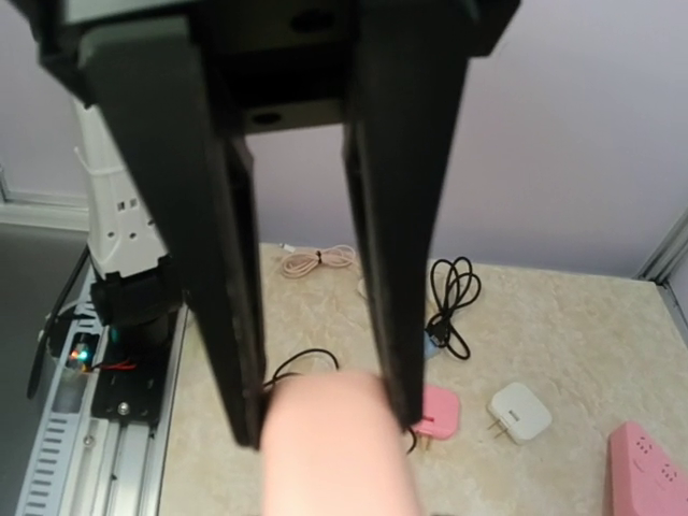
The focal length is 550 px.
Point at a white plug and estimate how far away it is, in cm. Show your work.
Pixel: (517, 409)
Endpoints: (498, 392), (539, 433)
Size in pixels = √((539 − 498)² + (433 − 392)²) = 58 px
True size ≈ 6.4 cm
Distance from the camera = focal length × true size ÷ size in pixels = 550 × 6.4 ÷ 58 = 60.7 cm
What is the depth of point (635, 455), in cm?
54.3
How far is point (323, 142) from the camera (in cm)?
65.5
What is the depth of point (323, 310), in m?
0.661
